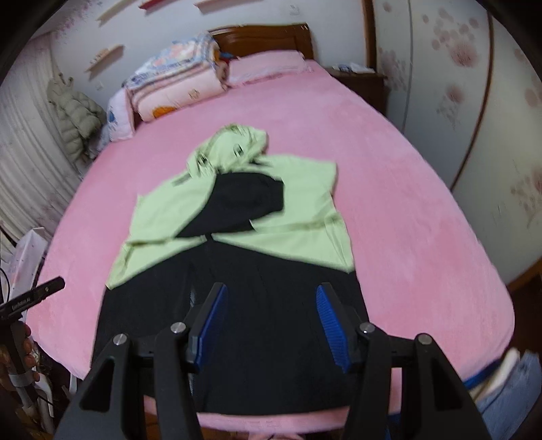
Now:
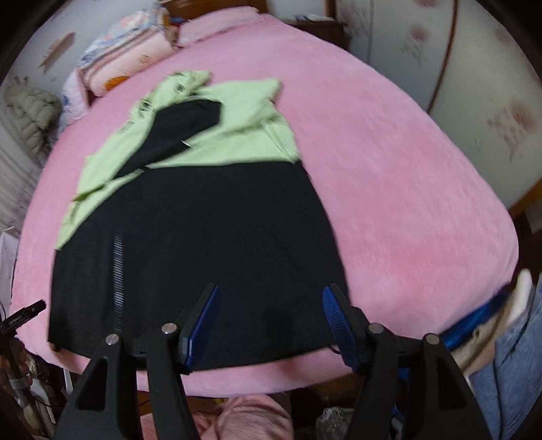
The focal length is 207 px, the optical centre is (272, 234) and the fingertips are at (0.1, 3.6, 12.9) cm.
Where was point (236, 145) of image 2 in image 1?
[300, 240]
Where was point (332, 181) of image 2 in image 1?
[375, 289]
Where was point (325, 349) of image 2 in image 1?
[342, 408]
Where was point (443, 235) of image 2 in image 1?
[447, 332]
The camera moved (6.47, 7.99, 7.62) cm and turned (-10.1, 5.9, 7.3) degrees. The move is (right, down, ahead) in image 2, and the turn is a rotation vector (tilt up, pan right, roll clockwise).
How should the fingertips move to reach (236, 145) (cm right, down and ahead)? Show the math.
Same point in image 1: (300, 240)
Lens distortion: too large to triangulate
Depth by eye: about 30.3 cm
Right of the camera: about -5.8 cm
Down from the camera: about -14.1 cm
Offset = (right, down, depth) - fingertips = (-5.8, -14.1, 30.3) - (0.1, 3.6, 12.9) = (-5.9, -17.7, 17.4) cm
If I closed now, would that point be between the fingertips? no
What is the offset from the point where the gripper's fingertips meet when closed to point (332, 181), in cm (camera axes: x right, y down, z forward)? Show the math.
Same point in image 1: (375, 289)
Lens distortion: too large to triangulate
Depth by eye: about 24.8 cm
Right of the camera: about 7.6 cm
Down from the camera: about -6.6 cm
Offset = (right, down, depth) - fingertips = (7.6, -6.6, 24.8) - (0.1, 3.6, 12.9) = (7.5, -10.2, 11.9) cm
If I closed now, would that point be between the fingertips? no
